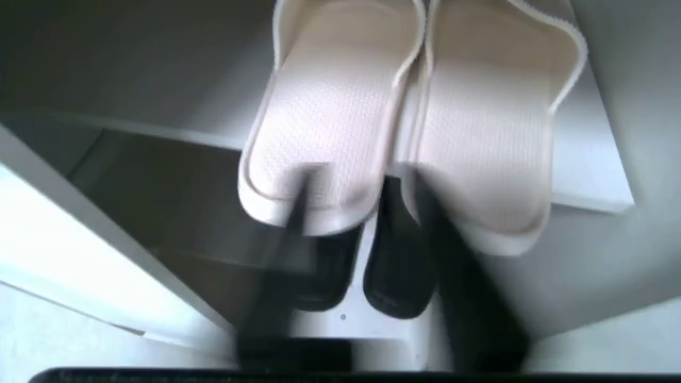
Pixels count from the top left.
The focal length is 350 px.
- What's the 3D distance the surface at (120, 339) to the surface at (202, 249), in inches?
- Around 18.5 in, point to point.
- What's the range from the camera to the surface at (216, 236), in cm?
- I'd estimate 43.4 cm.
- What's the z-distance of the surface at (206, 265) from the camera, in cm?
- About 41.5 cm.
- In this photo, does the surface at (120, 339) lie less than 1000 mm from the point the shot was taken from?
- Yep
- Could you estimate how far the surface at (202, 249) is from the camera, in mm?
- 429 mm.
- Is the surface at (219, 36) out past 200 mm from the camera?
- Yep
